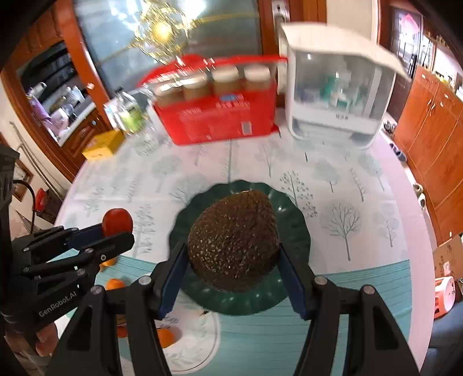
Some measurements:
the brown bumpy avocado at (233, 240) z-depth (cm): 10
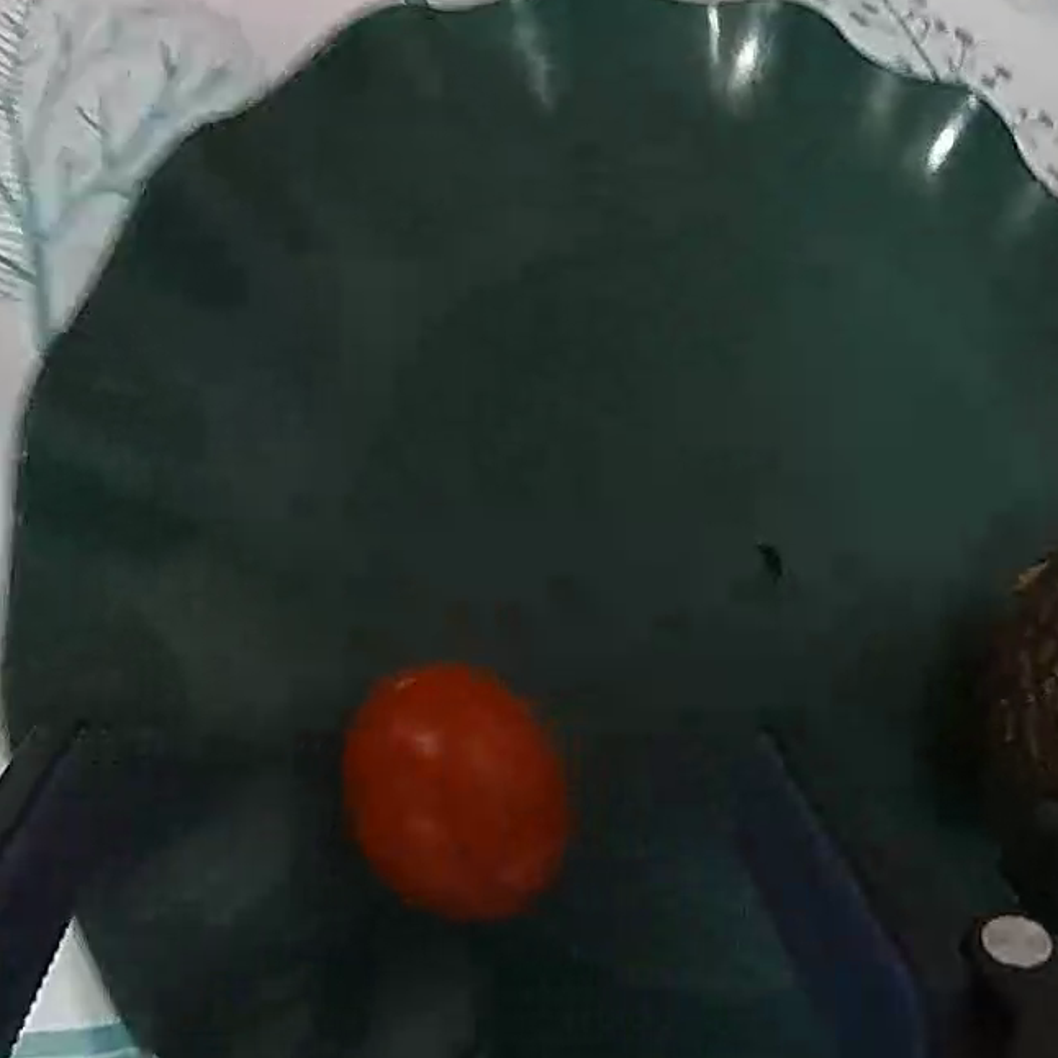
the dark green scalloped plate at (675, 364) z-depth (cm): 18
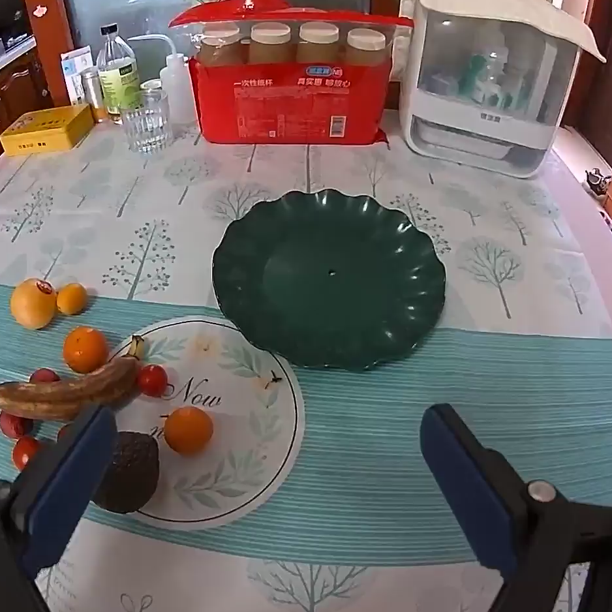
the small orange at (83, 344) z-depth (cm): 34
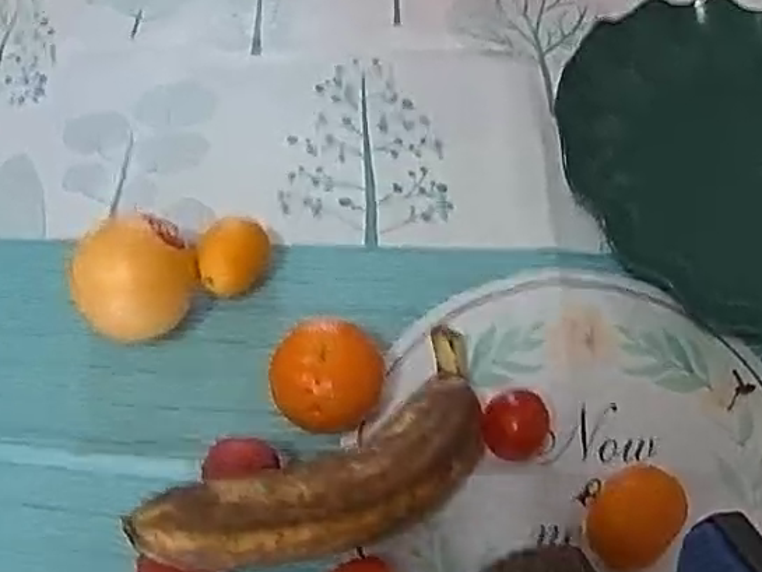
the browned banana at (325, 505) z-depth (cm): 29
